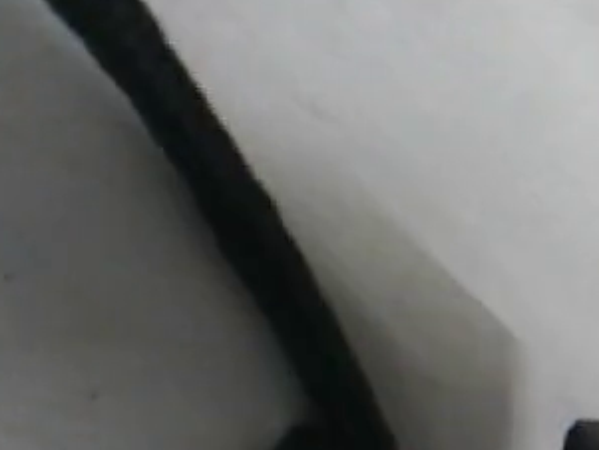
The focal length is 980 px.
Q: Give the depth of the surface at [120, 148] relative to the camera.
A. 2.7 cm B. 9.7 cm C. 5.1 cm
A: B. 9.7 cm
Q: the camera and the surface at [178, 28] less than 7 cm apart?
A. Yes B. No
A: B. No
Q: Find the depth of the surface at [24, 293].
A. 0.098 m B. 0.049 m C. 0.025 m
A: A. 0.098 m
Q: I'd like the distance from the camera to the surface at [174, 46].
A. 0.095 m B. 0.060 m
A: A. 0.095 m
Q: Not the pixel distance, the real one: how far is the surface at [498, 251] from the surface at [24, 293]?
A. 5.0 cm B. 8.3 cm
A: A. 5.0 cm
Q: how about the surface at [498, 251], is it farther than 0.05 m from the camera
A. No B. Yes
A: B. Yes
